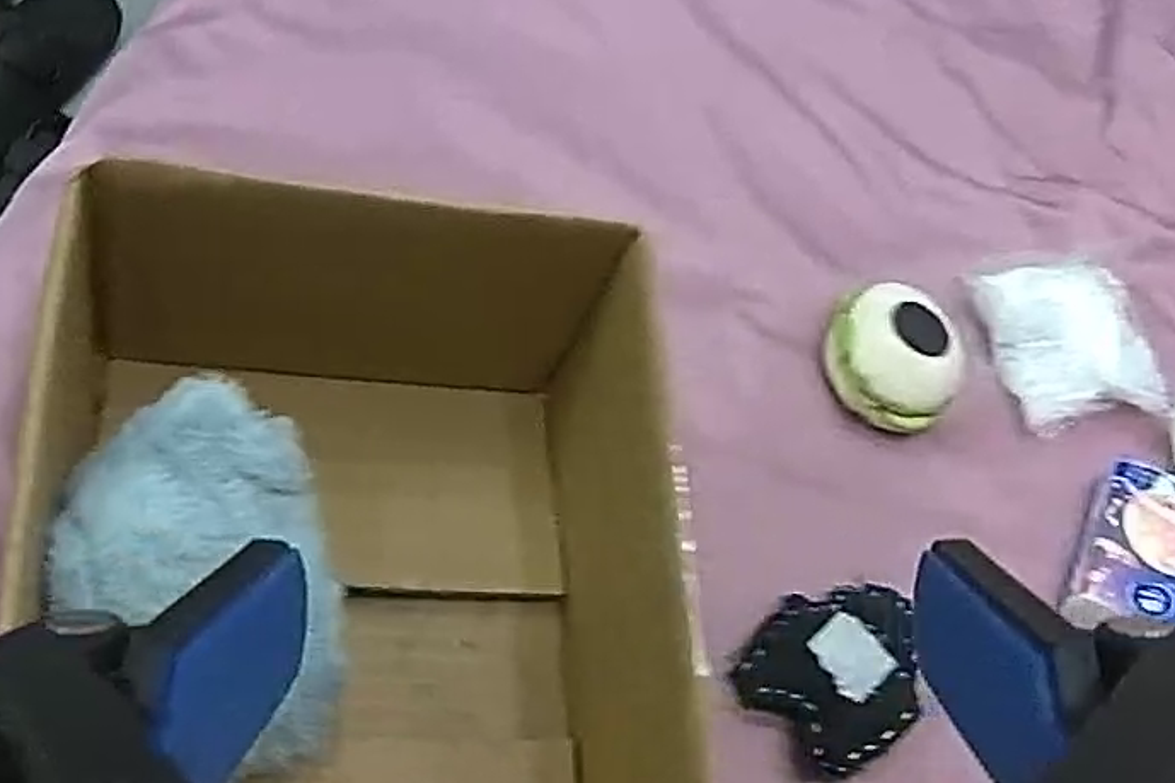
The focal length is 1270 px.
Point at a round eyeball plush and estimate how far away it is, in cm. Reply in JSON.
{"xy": [894, 355], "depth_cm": 44.8}
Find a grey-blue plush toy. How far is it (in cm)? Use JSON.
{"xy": [195, 514], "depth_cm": 27.9}
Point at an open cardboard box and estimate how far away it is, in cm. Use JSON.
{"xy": [630, 420], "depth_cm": 33.9}
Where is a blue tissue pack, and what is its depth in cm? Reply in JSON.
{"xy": [1150, 539], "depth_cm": 42.2}
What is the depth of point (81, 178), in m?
0.305
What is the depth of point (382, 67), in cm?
48.8
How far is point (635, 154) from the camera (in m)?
0.504
